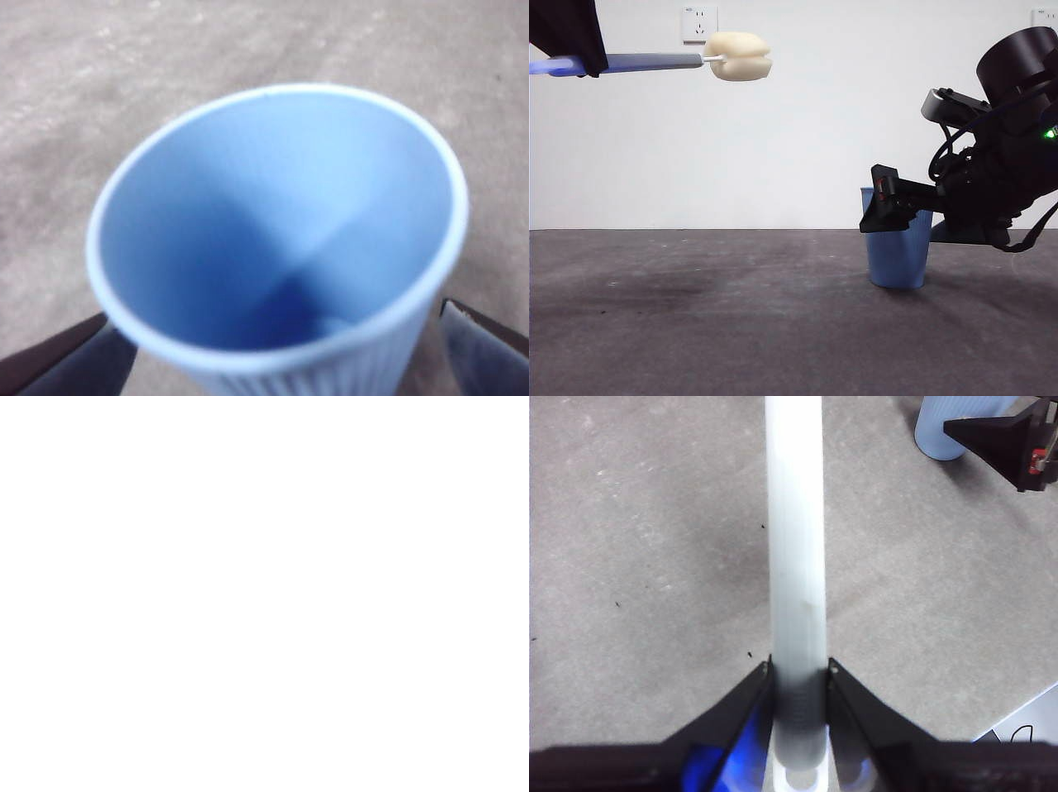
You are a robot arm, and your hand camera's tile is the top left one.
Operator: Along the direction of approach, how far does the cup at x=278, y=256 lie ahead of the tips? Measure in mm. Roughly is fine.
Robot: 28 millimeters from the fingertips.
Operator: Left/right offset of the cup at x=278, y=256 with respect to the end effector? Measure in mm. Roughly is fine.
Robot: That's 6 millimeters left.
